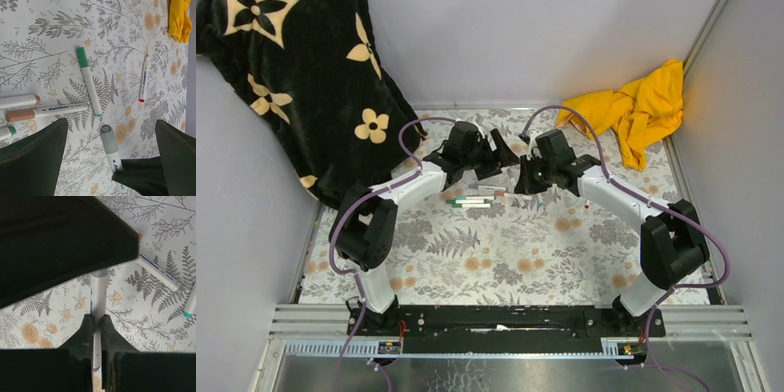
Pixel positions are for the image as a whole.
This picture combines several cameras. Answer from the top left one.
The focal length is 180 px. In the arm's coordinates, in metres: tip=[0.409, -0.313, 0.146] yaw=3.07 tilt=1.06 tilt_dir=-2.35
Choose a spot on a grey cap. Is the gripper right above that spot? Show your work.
Grey cap: pixel (108, 141)
Where the gripper would land: (36, 103)
Offset right in the image: about 0.004 m
Offset up in the image: about -0.021 m
Image right, in the arm's axes = (cos(yaw), sin(yaw)) = (cos(3.07), sin(3.07)) = (-0.997, 0.072)
Image up, in the arm's axes = (-sin(yaw), cos(yaw)) = (-0.072, -0.997)
Move = offset right * image right + offset up * image up = 0.004 * (-0.997, 0.072) + (-0.021) * (-0.072, -0.997) = (-0.002, 0.021) m
Goal = tip + move = (0.409, -0.313) + (-0.002, 0.021) = (0.407, -0.292) m
Distance to move = sqrt((-0.002)^2 + 0.021^2) = 0.021 m
Lined up (within 0.02 m)? 0.021 >= 0.02, so no
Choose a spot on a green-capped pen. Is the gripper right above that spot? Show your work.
Green-capped pen: pixel (88, 81)
Where the gripper would land: (36, 103)
Offset right in the image: about 0.082 m
Offset up in the image: about 0.027 m
Image right, in the arm's axes = (cos(yaw), sin(yaw)) = (cos(3.07), sin(3.07)) = (-0.997, 0.072)
Image up, in the arm's axes = (-sin(yaw), cos(yaw)) = (-0.072, -0.997)
Move = offset right * image right + offset up * image up = 0.082 * (-0.997, 0.072) + 0.027 * (-0.072, -0.997) = (-0.084, -0.021) m
Goal = tip + move = (0.409, -0.313) + (-0.084, -0.021) = (0.325, -0.334) m
Distance to move = sqrt((-0.084)^2 + (-0.021)^2) = 0.087 m
Lined up (within 0.02 m)? 0.087 >= 0.02, so no
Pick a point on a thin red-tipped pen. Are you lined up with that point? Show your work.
Thin red-tipped pen: pixel (143, 78)
Where the gripper would land: (36, 103)
Offset right in the image: about 0.248 m
Offset up in the image: about 0.030 m
Image right, in the arm's axes = (cos(yaw), sin(yaw)) = (cos(3.07), sin(3.07)) = (-0.997, 0.072)
Image up, in the arm's axes = (-sin(yaw), cos(yaw)) = (-0.072, -0.997)
Move = offset right * image right + offset up * image up = 0.248 * (-0.997, 0.072) + 0.030 * (-0.072, -0.997) = (-0.249, -0.012) m
Goal = tip + move = (0.409, -0.313) + (-0.249, -0.012) = (0.160, -0.325) m
Distance to move = sqrt((-0.249)^2 + (-0.012)^2) = 0.249 m
Lined up (within 0.02 m)? 0.249 >= 0.02, so no
